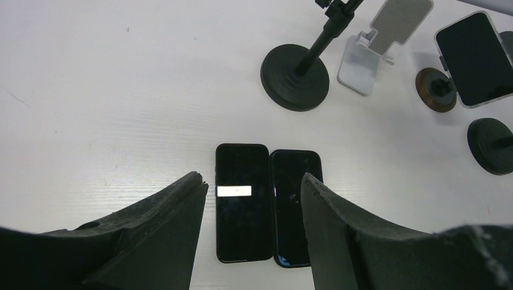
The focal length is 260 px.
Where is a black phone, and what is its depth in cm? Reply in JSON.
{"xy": [293, 162], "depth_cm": 36.2}
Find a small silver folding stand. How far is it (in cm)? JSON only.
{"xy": [401, 15], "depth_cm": 38.4}
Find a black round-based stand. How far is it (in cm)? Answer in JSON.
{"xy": [489, 134], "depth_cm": 48.8}
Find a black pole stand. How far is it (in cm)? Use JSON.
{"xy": [294, 77], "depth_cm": 39.4}
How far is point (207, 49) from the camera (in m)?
0.387
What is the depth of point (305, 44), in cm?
44.4
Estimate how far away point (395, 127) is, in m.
0.447
